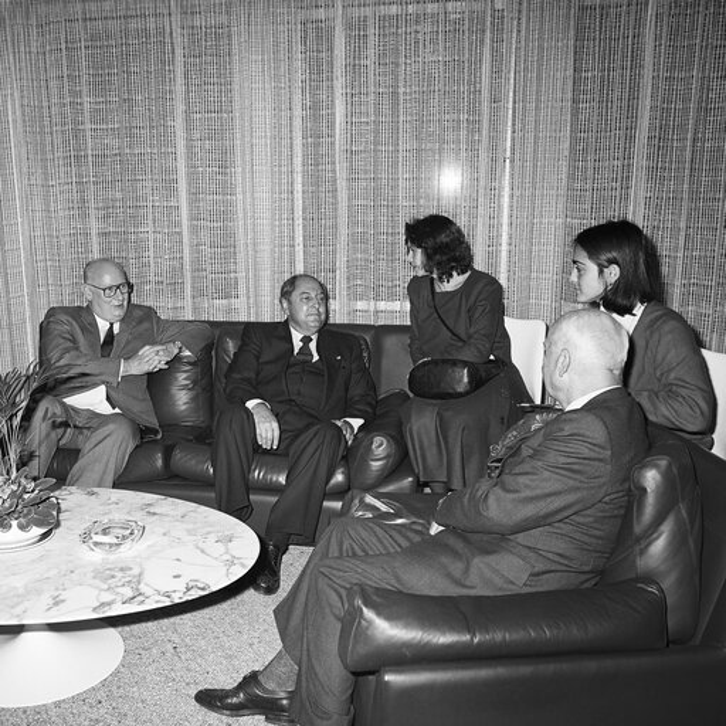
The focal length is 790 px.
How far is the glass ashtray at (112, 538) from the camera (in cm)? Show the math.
Edge pixels: (80, 534), (143, 534)
Actual size ~ 17.9 cm
Size in pixels = 143 - 80 = 63 px
Depth = focal length * actual size / size in pixels = 790 * 17.9 / 63 = 224.5 cm
